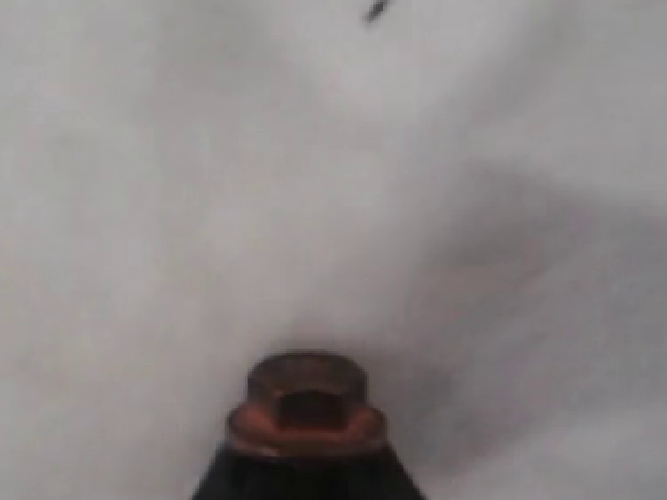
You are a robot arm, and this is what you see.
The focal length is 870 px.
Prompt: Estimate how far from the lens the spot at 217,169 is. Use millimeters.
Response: 115

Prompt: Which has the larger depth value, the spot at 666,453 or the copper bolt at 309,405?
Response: spot at 666,453

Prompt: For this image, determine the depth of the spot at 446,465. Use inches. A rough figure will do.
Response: 5

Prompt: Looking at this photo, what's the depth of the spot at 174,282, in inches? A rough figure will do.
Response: 5

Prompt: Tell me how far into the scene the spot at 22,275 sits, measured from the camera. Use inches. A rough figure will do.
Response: 4

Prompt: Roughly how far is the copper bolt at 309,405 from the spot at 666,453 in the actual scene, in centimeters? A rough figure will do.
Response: 6

